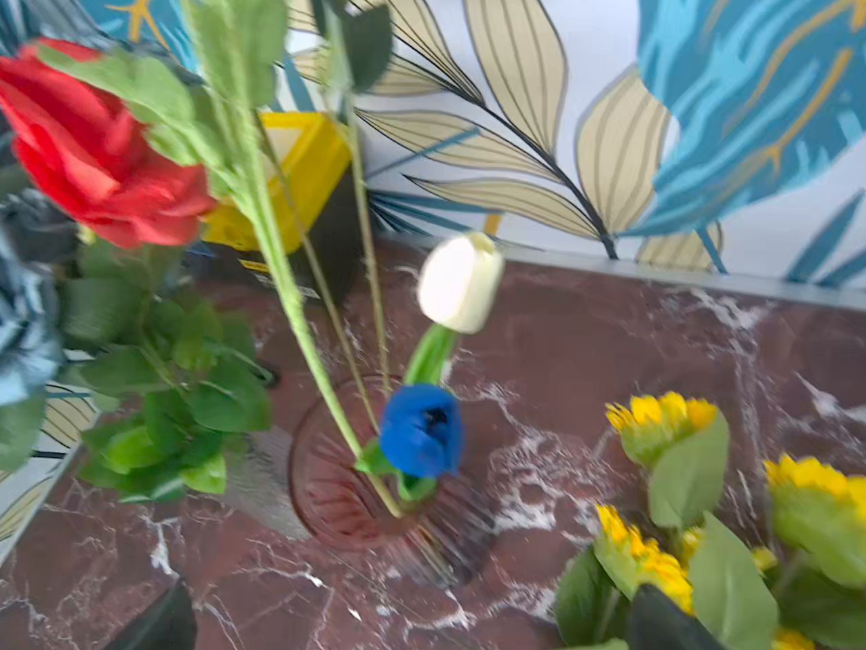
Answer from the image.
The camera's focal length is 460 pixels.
Query: Is the big leaf near 737,611 less than 6.8 inches from the gripper's fingertips? (Y/N)
Result: N
